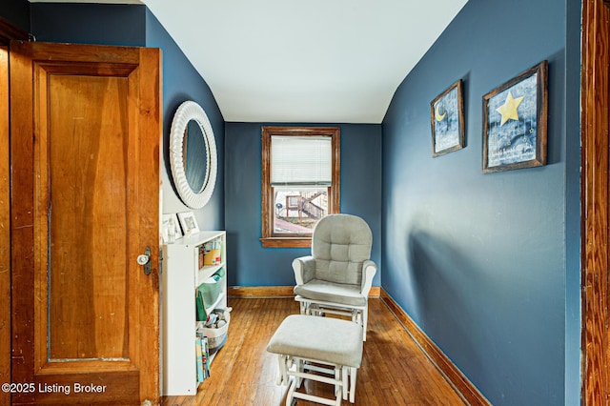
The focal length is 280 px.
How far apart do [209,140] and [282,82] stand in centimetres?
94

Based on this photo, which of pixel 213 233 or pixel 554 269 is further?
pixel 213 233

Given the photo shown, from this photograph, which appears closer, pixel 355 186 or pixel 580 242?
pixel 580 242

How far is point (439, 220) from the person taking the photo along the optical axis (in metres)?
2.15

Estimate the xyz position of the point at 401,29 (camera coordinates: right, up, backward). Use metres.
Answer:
(0.70, 1.25, -2.02)

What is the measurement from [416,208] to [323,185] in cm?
137

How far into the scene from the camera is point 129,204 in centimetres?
164

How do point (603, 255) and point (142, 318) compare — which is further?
point (142, 318)

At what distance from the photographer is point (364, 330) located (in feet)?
8.23

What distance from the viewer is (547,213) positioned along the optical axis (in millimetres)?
1191

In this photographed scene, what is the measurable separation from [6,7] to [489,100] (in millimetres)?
2729

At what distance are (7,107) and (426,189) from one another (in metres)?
2.85

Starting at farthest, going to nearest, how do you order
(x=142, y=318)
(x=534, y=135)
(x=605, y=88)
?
1. (x=142, y=318)
2. (x=534, y=135)
3. (x=605, y=88)

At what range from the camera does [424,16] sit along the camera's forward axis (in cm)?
189

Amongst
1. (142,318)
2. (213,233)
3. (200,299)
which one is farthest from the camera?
(213,233)

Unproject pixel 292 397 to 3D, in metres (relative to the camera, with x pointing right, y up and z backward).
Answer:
(-0.08, -1.17, -1.69)

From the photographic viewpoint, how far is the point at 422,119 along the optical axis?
2436mm

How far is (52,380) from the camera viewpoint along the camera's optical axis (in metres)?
1.59

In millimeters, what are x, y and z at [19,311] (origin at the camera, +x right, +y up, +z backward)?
(-1594, -604, -1566)

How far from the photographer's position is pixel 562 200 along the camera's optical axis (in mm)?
1115

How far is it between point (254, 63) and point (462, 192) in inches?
79.3

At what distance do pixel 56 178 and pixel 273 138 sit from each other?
239 cm

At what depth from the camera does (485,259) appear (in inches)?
63.1
